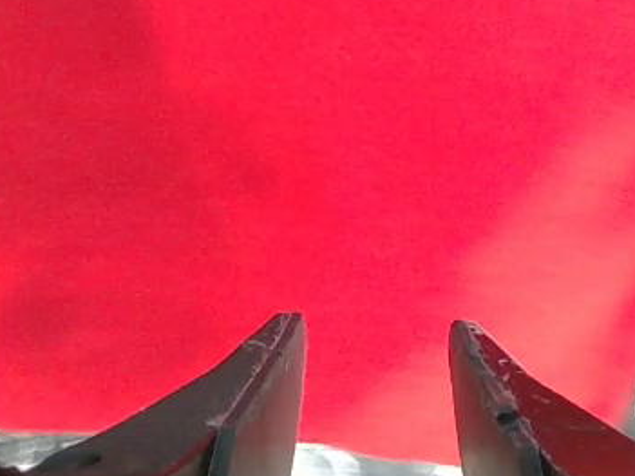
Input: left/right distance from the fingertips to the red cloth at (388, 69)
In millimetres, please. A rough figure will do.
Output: Right: 2 mm.
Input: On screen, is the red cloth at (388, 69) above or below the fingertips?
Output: Above.
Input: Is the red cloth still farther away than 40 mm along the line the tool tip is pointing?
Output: Yes.
